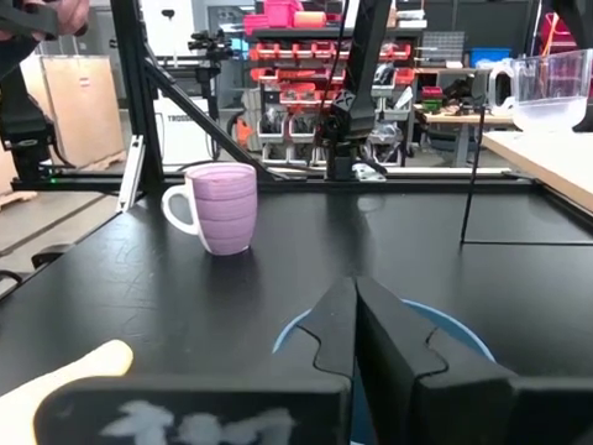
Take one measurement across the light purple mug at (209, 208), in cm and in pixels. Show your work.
True span: about 11.4 cm
Endpoints: (209, 163), (209, 251)
Span in pixels = 251 - 163 = 88 px
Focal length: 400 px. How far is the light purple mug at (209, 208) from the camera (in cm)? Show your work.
Distance = focal length * true span / span in pixels = 400 * 11.4 / 88 = 51.8 cm
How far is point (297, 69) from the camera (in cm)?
228.9
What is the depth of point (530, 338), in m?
0.357
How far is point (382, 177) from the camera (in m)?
0.773
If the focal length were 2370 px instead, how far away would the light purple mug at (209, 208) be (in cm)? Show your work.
Distance = focal length * true span / span in pixels = 2370 * 11.4 / 88 = 307.0 cm
